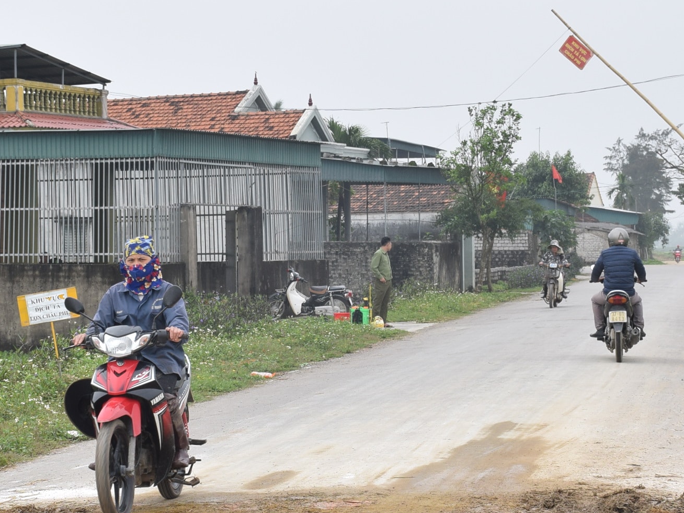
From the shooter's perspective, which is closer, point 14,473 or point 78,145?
point 14,473

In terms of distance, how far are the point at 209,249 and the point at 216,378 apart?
8503 millimetres

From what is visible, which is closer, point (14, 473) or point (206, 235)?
point (14, 473)

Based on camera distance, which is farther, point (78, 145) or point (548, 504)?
point (78, 145)

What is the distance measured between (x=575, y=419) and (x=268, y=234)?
1584 cm

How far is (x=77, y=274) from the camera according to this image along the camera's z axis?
22085mm

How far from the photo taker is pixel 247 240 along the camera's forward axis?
25.0 meters

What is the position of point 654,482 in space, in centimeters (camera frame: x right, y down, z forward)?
(214, 155, 885)

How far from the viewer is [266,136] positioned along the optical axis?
3812 cm

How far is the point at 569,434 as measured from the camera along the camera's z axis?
11.0 m

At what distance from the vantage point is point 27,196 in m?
23.6

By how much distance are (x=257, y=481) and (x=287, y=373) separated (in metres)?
8.19

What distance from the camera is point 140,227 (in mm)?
23048

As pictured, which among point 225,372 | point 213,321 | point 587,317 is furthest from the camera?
point 587,317

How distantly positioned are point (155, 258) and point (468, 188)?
29906 millimetres

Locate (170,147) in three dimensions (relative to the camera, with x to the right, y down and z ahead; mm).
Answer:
(-3085, -1959, 22981)

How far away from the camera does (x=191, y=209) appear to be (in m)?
23.4

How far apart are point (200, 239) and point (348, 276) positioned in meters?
8.72

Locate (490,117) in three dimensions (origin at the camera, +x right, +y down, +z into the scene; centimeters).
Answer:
(428, -401, 3733)

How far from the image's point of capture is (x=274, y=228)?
27.6m

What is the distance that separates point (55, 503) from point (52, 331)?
9176 mm

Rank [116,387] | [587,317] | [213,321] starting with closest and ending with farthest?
[116,387] → [213,321] → [587,317]

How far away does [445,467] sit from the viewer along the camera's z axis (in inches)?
376
